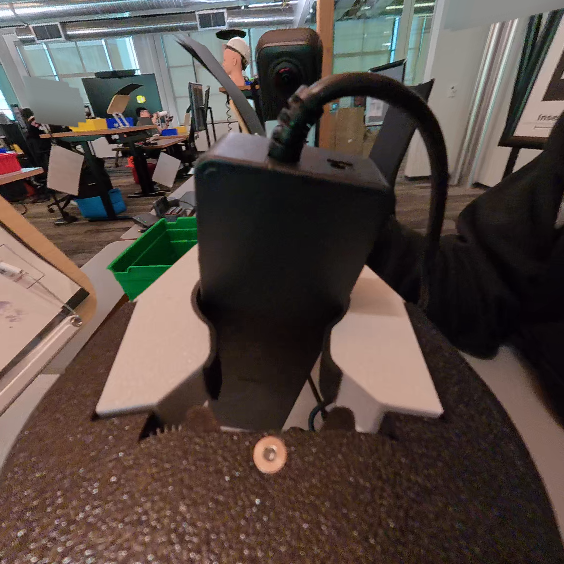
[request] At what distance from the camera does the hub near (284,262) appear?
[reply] 3 in
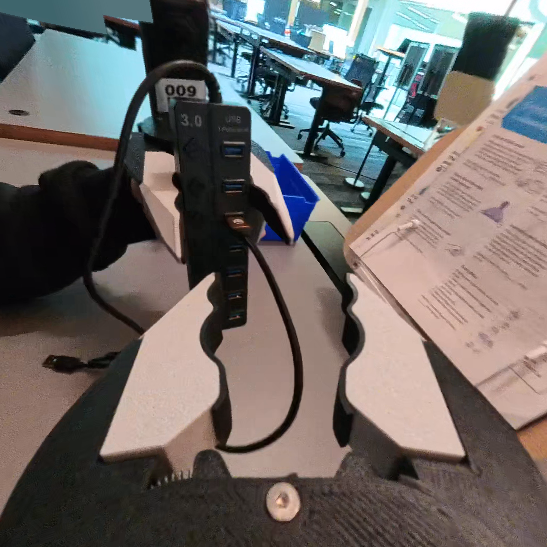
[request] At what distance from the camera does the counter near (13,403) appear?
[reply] 11 in
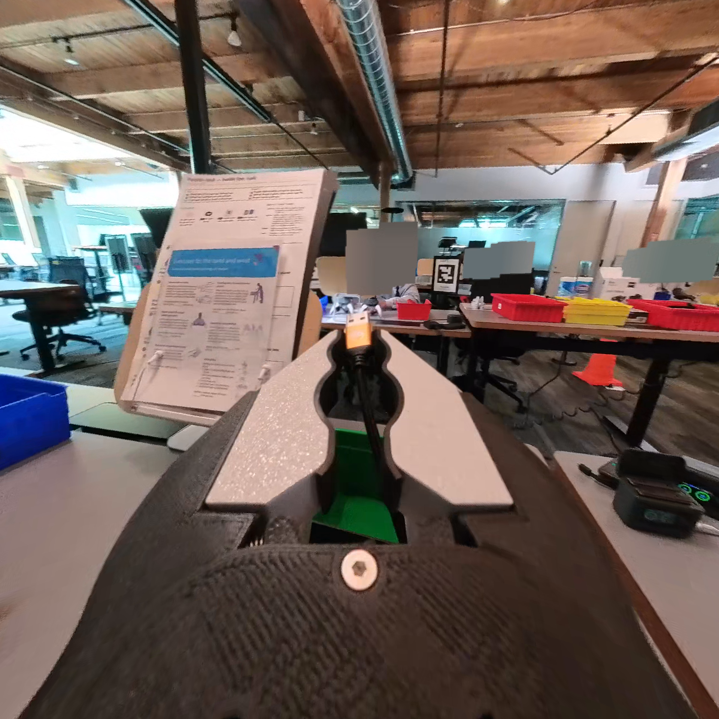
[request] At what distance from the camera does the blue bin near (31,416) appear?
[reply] 20 in
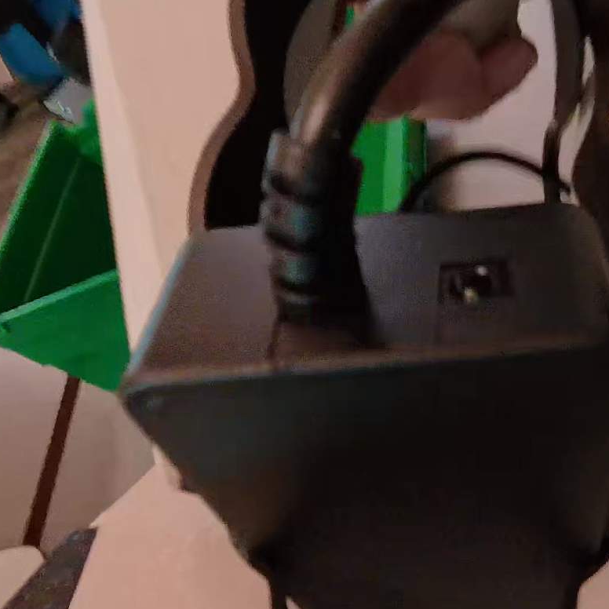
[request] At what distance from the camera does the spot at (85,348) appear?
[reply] 18 in
